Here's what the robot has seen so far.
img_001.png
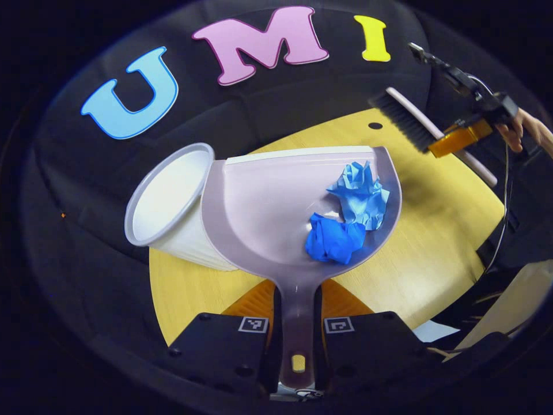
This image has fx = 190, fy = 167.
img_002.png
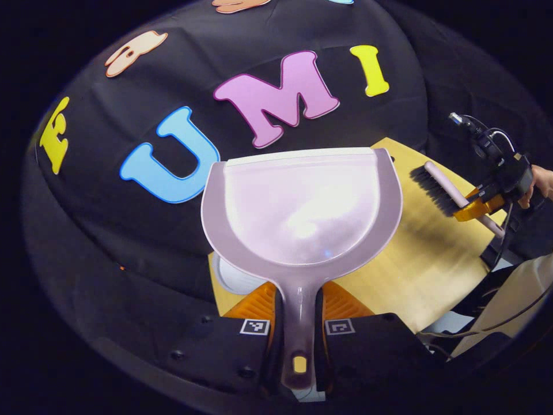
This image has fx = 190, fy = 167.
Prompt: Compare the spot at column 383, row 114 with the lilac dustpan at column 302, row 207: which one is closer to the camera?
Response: the lilac dustpan at column 302, row 207

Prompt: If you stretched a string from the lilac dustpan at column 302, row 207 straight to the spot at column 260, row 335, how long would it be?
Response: approx. 12.2 cm

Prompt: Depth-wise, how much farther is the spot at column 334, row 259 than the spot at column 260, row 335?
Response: approx. 8.3 cm

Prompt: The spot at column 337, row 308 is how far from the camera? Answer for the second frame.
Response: approx. 8.7 cm

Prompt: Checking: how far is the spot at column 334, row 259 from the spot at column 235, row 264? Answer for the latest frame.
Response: approx. 8.2 cm

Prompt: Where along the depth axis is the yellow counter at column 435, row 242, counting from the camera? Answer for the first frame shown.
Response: approx. 21.4 cm

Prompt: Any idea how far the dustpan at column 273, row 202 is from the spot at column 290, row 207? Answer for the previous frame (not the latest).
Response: approx. 1.5 cm

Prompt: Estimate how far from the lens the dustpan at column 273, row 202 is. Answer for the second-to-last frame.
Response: approx. 16.0 cm

